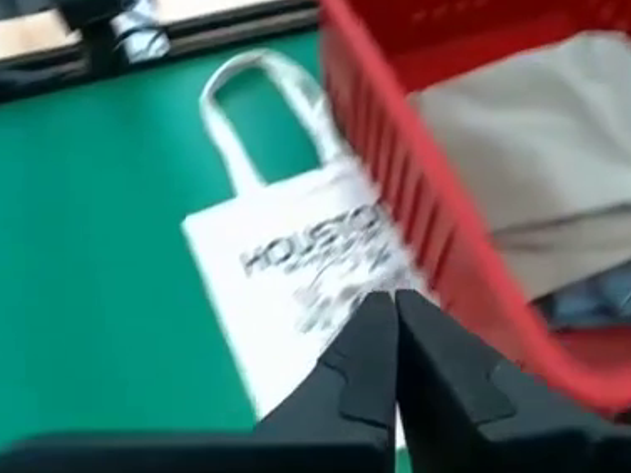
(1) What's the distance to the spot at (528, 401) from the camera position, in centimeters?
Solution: Looks like 6.3 centimeters.
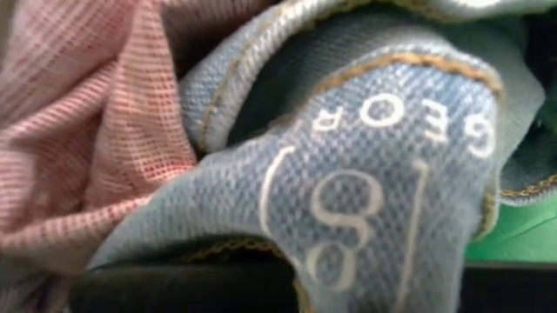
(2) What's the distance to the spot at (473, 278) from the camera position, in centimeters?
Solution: Looks like 3.4 centimeters.
